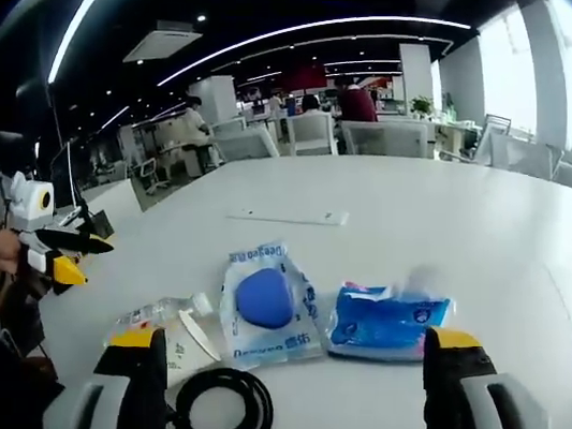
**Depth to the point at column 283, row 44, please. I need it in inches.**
I'd say 162 inches.

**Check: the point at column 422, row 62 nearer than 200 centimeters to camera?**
No.

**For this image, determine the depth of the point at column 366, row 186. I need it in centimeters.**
Close to 65 centimeters.

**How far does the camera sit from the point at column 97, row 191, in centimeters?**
I'd estimate 198 centimeters.

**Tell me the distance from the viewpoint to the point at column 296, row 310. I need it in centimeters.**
I'd estimate 28 centimeters.

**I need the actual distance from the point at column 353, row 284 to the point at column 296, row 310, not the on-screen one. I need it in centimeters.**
It comes to 10 centimeters.

